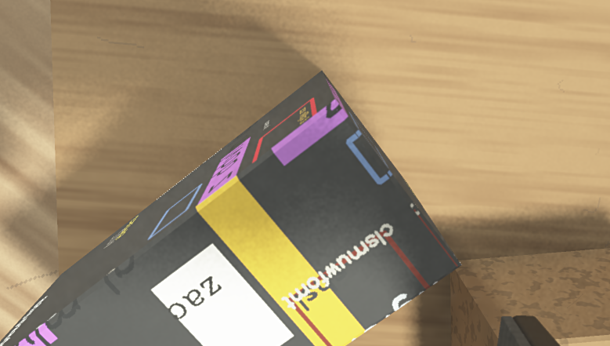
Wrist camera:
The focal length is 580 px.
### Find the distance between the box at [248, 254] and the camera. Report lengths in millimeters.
102

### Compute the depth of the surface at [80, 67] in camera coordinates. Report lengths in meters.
0.147

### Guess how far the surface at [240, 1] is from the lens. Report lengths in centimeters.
14.4

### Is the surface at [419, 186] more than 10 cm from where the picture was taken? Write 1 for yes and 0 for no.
1

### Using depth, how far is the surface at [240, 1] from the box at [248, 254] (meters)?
0.070

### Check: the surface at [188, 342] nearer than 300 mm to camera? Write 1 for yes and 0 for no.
1

